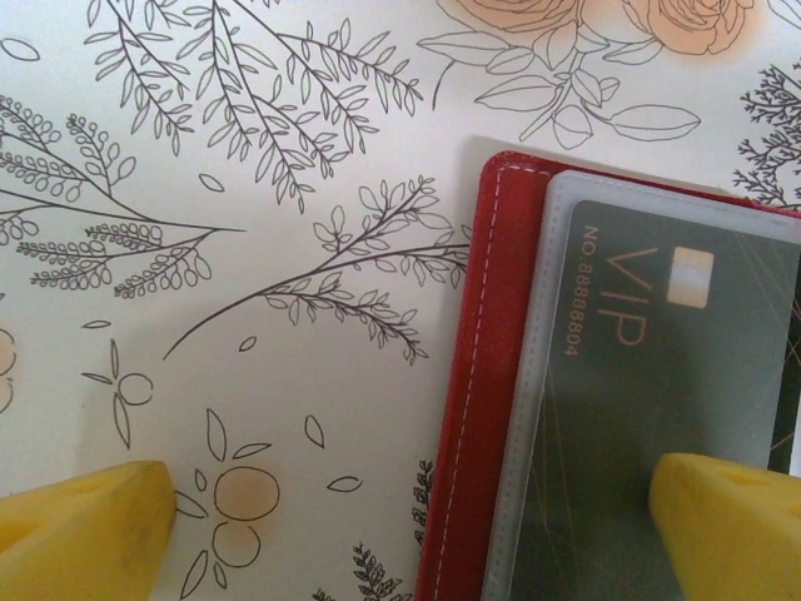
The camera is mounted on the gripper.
What side-to-side motion aligns the claw with the red card holder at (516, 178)?
=> 20 mm to the right
From the wrist camera view, how far is the dark grey rectangular card from the fingertips?
=> 56 mm
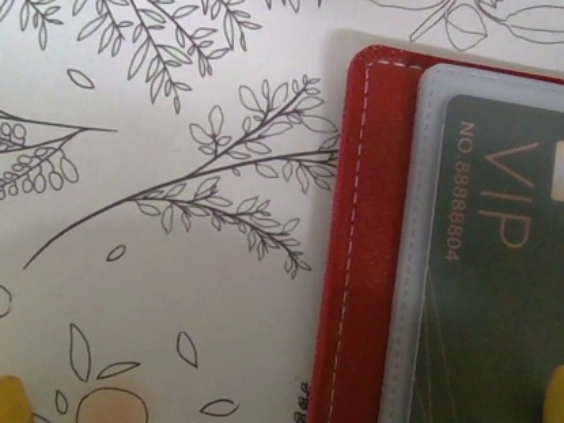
What side-to-side motion aligns the claw with the dark credit card?
=> 48 mm to the right
From the wrist camera view, how far is the red card holder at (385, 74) from the fingertips?
=> 61 mm
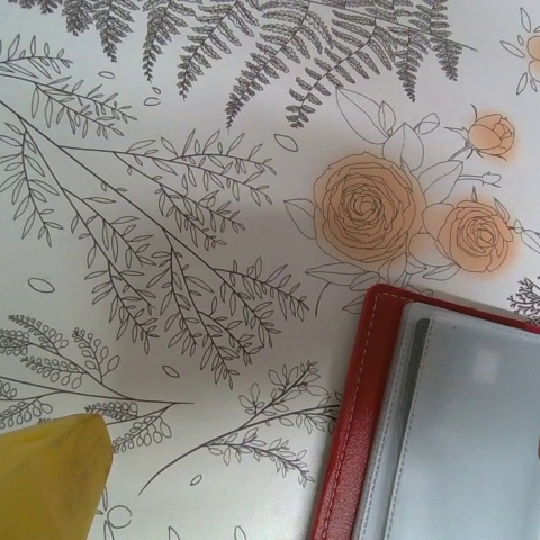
What side-to-side motion aligns the claw with the red card holder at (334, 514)?
=> 3 mm to the right
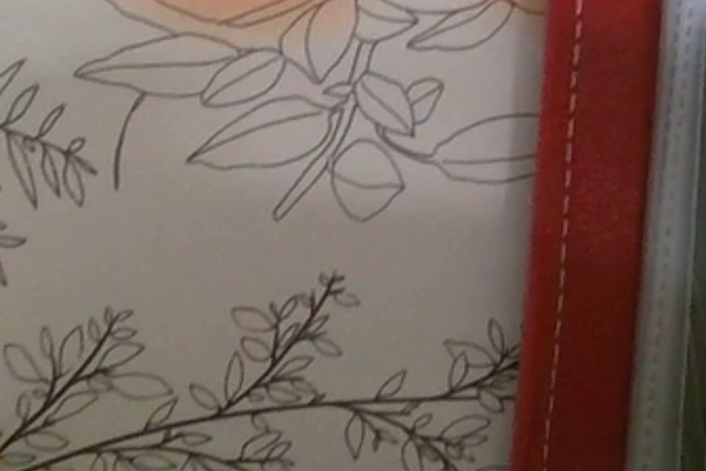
What side-to-side motion aligns the claw with the red card holder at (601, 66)?
=> 25 mm to the right
